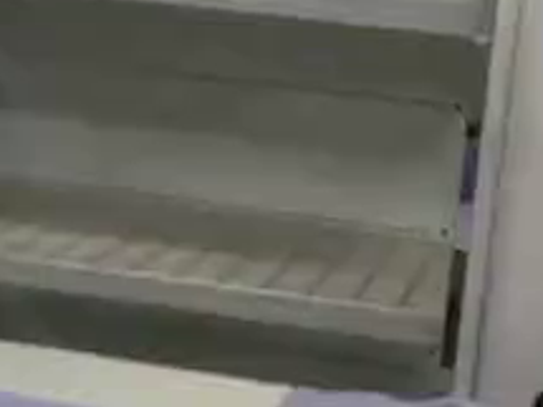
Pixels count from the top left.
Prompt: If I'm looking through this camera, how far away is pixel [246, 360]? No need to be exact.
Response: Close to 1.5 metres.

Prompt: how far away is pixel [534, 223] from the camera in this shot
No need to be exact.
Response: 1.4 metres.

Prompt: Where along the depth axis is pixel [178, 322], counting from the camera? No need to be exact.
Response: 1.5 metres from the camera.

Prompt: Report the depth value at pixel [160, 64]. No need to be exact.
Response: Looks like 1.5 metres.

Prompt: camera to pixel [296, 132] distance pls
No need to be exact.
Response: 1.4 metres or so.

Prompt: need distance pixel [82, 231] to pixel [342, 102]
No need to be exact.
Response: Around 0.4 metres, point to point.

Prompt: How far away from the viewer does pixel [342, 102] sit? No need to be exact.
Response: It's roughly 1.4 metres from the lens.

